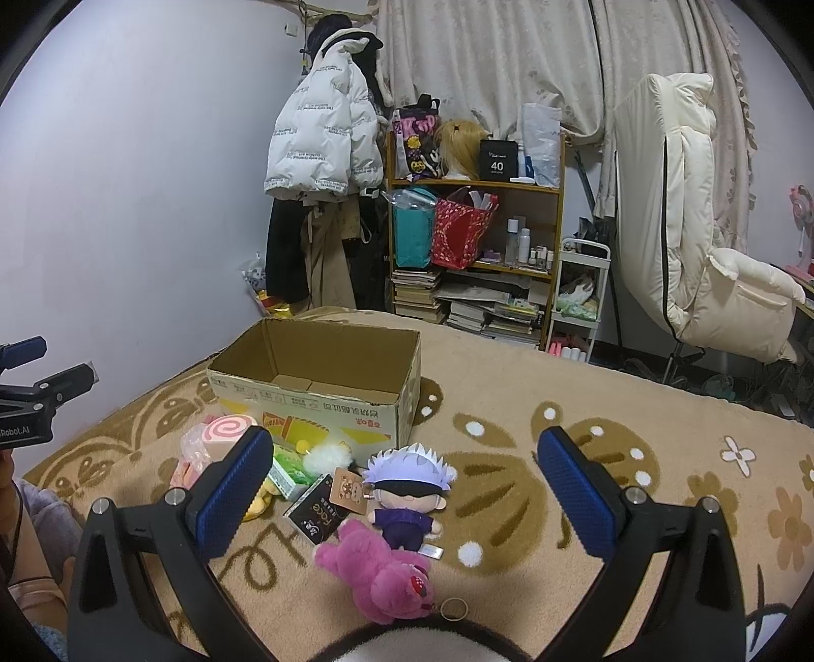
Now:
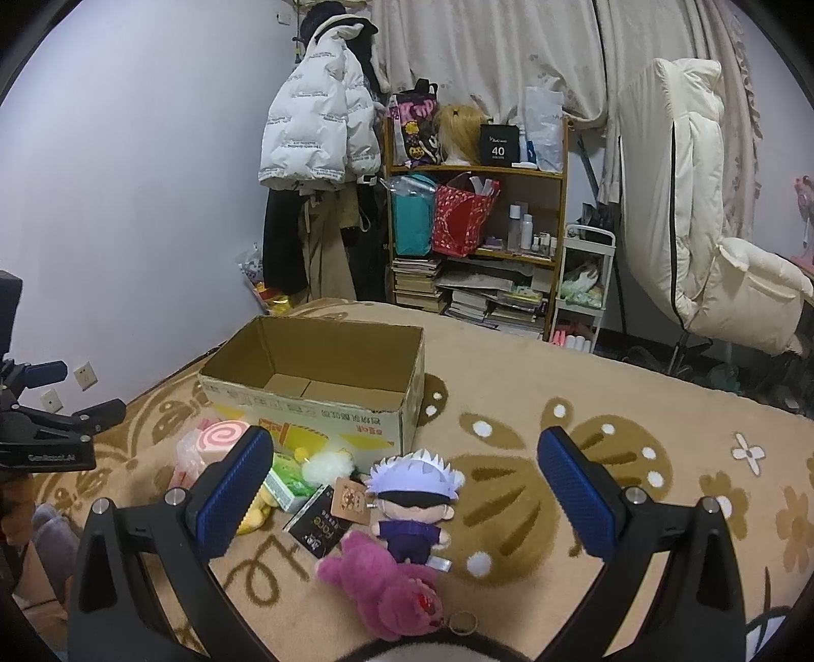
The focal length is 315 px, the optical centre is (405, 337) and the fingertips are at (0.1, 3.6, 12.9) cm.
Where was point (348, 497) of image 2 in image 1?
[346, 487]
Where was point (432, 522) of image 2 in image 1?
[425, 512]
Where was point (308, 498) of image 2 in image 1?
[308, 486]
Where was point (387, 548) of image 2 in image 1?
[382, 535]
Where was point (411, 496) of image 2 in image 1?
[406, 485]
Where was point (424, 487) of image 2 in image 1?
[417, 477]
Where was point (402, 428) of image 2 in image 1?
[398, 422]
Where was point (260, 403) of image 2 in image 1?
[265, 397]
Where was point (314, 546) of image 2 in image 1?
[312, 531]
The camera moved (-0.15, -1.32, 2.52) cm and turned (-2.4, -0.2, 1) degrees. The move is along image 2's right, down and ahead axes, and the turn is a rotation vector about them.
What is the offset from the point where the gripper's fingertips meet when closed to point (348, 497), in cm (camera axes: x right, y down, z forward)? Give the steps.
Match in image 1: (346, 487)
Lens distortion: too large to triangulate
Estimated depth: about 27.1 cm
Right of the camera: about -5.5 cm
Down from the camera: about 15.4 cm
From the fingertips = (right, down, depth) - fingertips = (-5.5, 15.4, 27.1) - (0.1, 3.6, 12.9) = (-5.6, 11.8, 14.2) cm
Would the fingertips close on that exact spot? no
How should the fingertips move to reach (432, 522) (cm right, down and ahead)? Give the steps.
Match in image 1: (425, 512)
Lens distortion: too large to triangulate
Estimated depth: about 25.9 cm
Right of the camera: about 2.5 cm
Down from the camera: about 17.4 cm
From the fingertips = (right, down, depth) - fingertips = (2.5, 17.4, 25.9) - (0.1, 3.6, 12.9) = (2.4, 13.8, 13.0) cm
Would the fingertips close on that exact spot? no
